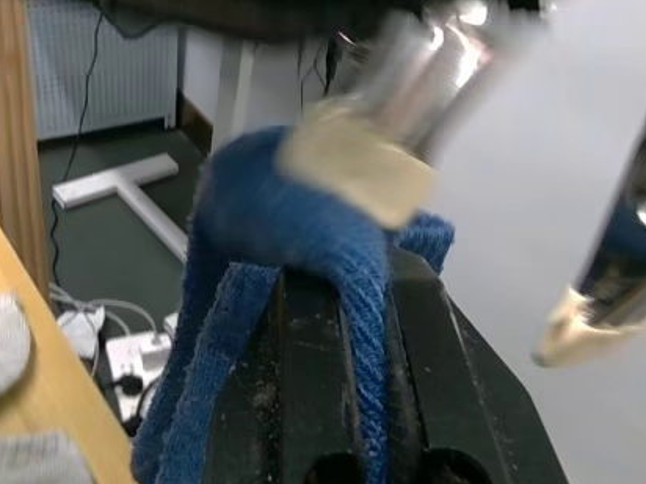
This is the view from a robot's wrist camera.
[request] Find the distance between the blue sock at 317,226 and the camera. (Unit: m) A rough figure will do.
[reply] 0.08m
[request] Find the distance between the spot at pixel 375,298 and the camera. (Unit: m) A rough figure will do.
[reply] 0.07m
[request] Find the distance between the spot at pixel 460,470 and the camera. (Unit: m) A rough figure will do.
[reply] 0.06m
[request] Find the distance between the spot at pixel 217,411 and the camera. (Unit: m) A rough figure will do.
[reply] 0.06m
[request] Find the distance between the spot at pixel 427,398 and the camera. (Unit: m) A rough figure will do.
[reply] 0.06m
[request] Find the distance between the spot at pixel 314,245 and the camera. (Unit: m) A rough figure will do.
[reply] 0.08m
